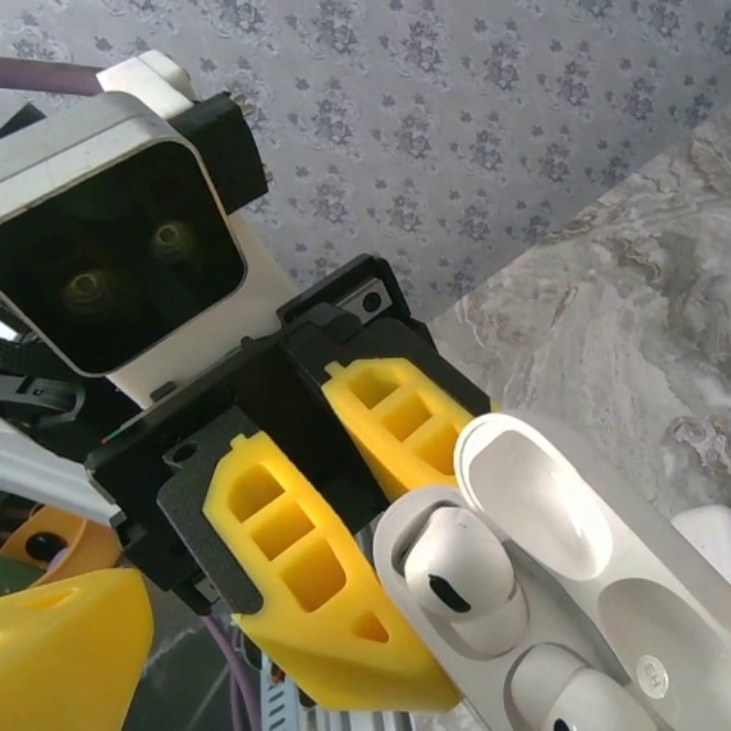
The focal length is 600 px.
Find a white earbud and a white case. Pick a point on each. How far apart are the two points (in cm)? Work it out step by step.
White earbud: pixel (460, 579), depth ≈ 8.5 cm
White case: pixel (612, 567), depth ≈ 8.0 cm
Offset across the image ≈ 2.1 cm
Depth offset = 8.5 − 8.0 = 0.5 cm
Straight-line distance = √(offset across the image² + depth offset²) = √(2.1² + 0.5²) = 2.2 cm
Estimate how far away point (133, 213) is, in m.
0.108
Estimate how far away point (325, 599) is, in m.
0.112
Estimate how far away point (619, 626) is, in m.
0.083
